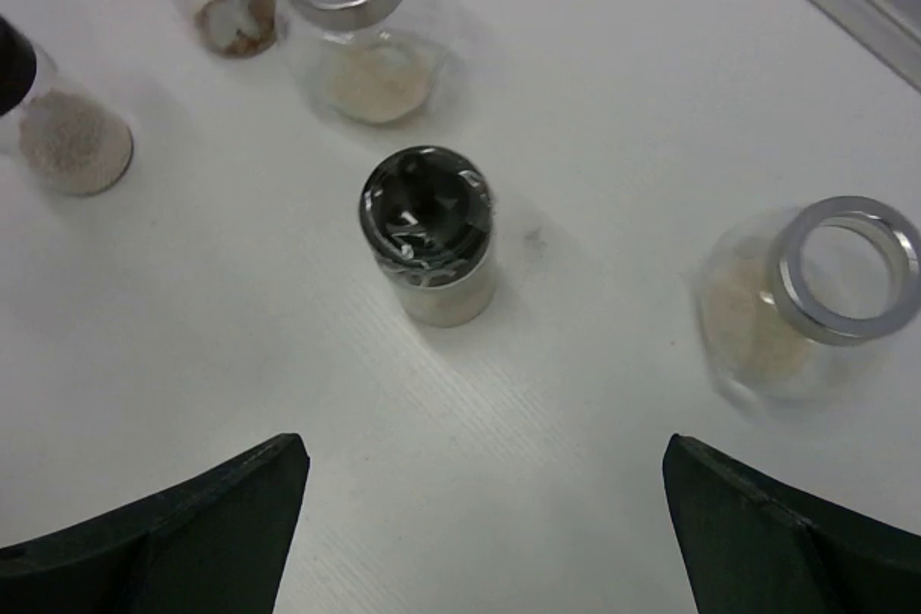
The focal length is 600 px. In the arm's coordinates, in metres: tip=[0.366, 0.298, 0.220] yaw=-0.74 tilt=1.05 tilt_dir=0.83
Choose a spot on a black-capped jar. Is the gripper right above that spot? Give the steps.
Black-capped jar: pixel (429, 228)
Spot straight below the gripper: (490, 468)
Error right in the picture ≈ -0.025 m
Error up in the picture ≈ 0.103 m
Picture right, in the arm's axes = (cos(yaw), sin(yaw)) = (cos(-0.74), sin(-0.74)) = (0.738, -0.674)
Picture up, in the arm's axes = (-sin(yaw), cos(yaw)) = (0.674, 0.738)
Move = error right · picture right + error up · picture up = -0.025 · (0.738, -0.674) + 0.103 · (0.674, 0.738) = (0.051, 0.093) m
New position = tip + move = (0.366, 0.298) + (0.051, 0.093) = (0.417, 0.391) m
Length of the move = √(0.051² + 0.093²) = 0.106 m
Lined up (within 0.02 m)? 0.106 ≥ 0.02, so no
